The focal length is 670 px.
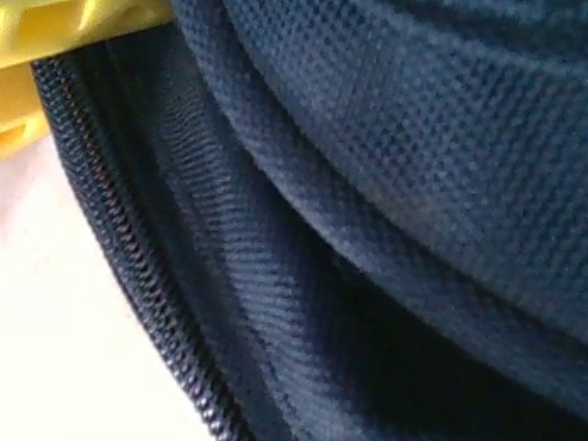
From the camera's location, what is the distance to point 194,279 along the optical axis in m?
0.078

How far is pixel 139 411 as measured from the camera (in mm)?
156

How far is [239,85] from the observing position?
66mm

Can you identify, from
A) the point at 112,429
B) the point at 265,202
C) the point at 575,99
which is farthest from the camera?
the point at 112,429

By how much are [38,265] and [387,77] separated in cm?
13.8

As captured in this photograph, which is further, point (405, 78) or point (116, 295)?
point (116, 295)

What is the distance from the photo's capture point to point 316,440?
6.6cm

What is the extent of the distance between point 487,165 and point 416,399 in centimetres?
2.5

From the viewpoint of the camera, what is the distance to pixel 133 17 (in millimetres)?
85

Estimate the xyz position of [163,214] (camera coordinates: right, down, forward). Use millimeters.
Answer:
(-16, -1, 83)

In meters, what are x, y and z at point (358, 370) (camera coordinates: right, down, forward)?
(0.006, 0.015, 0.065)

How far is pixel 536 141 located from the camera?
0.168 feet

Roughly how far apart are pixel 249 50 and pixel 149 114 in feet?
0.093

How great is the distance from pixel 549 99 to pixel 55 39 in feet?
0.201

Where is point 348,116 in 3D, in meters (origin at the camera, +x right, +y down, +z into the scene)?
(0.005, -0.009, 0.059)

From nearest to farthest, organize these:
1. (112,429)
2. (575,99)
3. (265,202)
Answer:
(575,99) < (265,202) < (112,429)

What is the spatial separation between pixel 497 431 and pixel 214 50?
0.045 m

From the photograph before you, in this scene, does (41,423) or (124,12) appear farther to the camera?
(41,423)

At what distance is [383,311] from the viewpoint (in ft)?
0.225

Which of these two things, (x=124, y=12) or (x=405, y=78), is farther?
(x=124, y=12)

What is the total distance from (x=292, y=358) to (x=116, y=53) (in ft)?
0.171

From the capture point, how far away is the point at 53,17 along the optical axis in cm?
8.1

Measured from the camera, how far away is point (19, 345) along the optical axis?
171 mm
